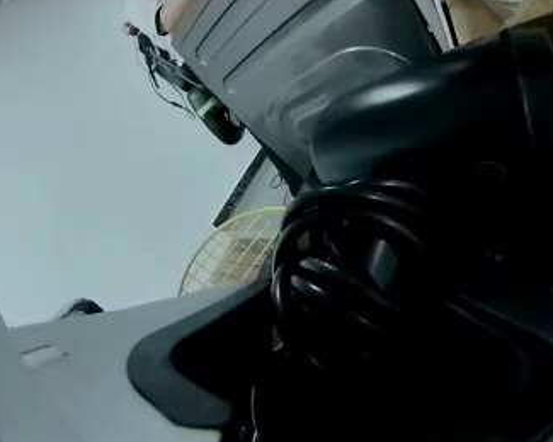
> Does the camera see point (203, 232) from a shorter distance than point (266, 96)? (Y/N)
N
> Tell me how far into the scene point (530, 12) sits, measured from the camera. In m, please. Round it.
0.1
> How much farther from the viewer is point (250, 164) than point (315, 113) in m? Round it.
1.5
